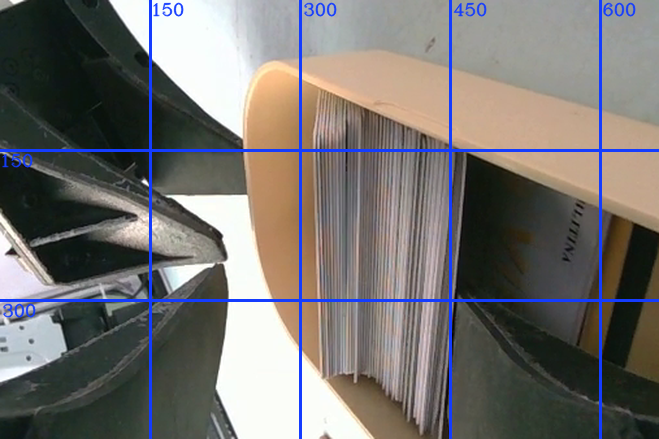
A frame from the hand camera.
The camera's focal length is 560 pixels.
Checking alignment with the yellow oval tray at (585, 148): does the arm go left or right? Should be right.
